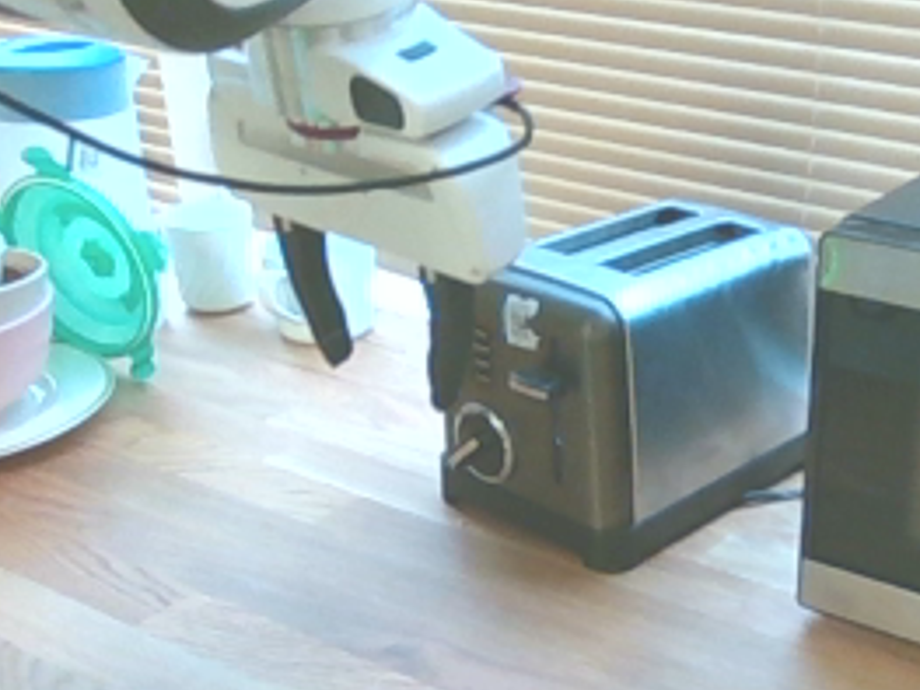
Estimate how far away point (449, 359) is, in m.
0.76
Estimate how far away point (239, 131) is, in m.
0.75
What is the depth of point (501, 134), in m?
0.68
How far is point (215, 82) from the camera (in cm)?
73.6
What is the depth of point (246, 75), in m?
0.72
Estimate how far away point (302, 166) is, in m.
0.73
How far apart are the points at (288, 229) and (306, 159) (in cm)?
6.3
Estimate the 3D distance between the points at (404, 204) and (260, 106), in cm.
10.0
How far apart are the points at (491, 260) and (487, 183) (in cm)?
3.8
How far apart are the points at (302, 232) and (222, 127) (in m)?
0.07
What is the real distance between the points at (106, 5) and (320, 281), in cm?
24.1
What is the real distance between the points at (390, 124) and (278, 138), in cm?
11.2
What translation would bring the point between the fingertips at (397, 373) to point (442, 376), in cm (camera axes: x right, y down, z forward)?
3.3, 0.7, -4.2
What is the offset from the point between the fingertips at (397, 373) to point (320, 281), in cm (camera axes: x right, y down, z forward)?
-3.9, -4.9, -2.2
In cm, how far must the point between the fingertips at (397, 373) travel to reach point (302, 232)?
9.4
